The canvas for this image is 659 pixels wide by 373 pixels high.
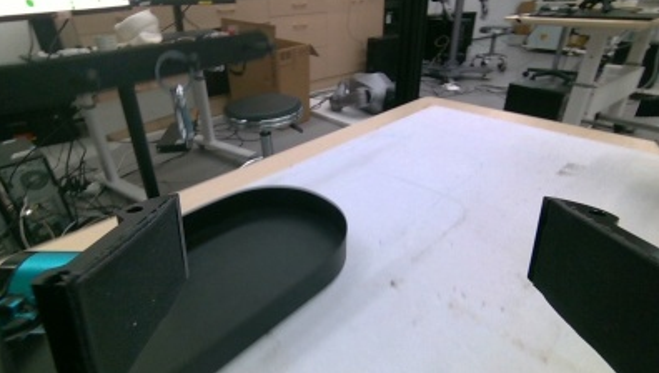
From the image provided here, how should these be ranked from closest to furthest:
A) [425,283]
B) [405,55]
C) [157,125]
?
[425,283], [405,55], [157,125]

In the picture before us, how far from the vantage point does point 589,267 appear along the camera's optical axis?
7.6 cm

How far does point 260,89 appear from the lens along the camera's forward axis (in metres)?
2.502

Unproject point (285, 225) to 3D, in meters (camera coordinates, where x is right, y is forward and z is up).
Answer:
(-0.049, 0.395, -0.043)

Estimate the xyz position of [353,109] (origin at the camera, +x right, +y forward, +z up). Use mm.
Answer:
(187, 2852, 607)

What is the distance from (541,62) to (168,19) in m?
4.311

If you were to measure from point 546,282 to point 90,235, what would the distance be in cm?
43.9

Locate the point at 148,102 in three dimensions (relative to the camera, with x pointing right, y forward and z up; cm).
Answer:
(-91.0, 179.4, 42.3)

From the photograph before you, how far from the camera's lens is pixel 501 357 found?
25.5cm

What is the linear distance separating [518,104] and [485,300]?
7.625ft

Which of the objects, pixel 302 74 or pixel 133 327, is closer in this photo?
pixel 133 327

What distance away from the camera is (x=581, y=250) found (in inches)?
3.08

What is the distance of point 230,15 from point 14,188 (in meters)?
1.813

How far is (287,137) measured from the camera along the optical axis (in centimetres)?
237.9

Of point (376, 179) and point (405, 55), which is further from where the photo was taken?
point (405, 55)

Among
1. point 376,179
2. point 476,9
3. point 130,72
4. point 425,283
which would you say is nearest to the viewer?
point 130,72

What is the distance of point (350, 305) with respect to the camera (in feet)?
0.975

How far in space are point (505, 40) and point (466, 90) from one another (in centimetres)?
227.2

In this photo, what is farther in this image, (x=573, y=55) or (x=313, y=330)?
(x=573, y=55)

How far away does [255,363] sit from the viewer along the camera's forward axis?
0.251 metres

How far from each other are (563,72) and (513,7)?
136.6 cm

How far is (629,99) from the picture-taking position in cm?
237.8

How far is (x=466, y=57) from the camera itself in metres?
4.390
